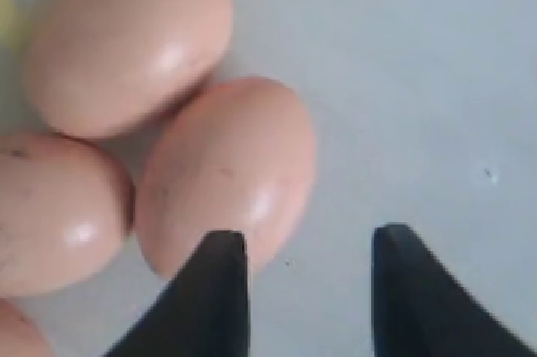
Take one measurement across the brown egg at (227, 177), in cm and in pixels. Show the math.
Physical size: about 4.3 cm
Endpoints: (141, 177), (315, 177)
Apparent size = 315 - 141 = 174 px
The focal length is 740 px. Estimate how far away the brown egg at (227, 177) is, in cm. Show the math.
Distance = focal length * physical size / apparent size = 740 * 4.3 / 174 = 18.3 cm
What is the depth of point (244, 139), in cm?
17.6
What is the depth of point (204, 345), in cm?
8.3
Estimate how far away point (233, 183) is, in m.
0.173
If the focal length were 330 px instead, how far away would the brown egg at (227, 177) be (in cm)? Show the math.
Distance = focal length * physical size / apparent size = 330 * 4.3 / 174 = 8.2 cm
